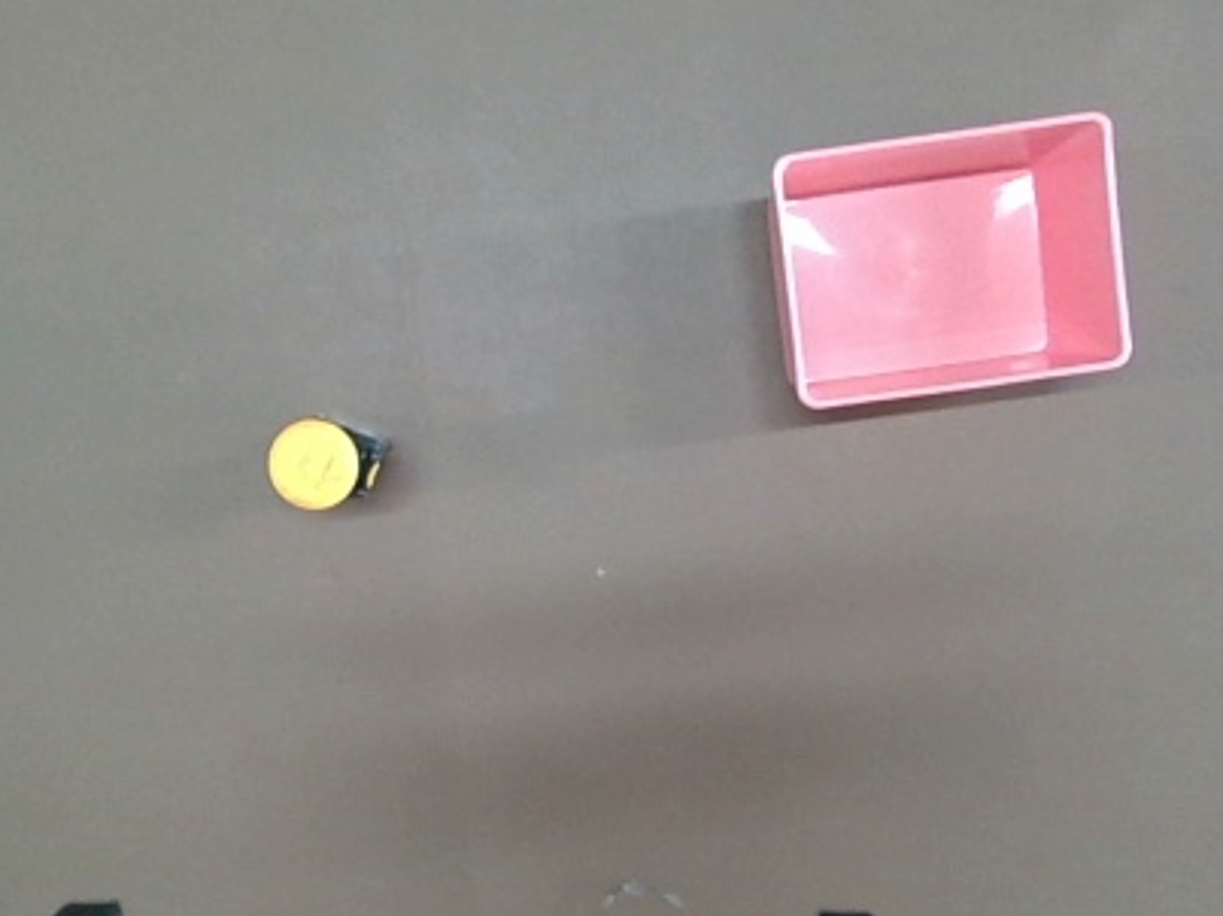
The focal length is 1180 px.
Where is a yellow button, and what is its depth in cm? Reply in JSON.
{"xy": [314, 456], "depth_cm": 49.8}
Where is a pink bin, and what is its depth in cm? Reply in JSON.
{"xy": [948, 265], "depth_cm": 56.9}
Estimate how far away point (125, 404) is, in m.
0.59
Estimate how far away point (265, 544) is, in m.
0.59
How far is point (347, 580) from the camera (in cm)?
59.4
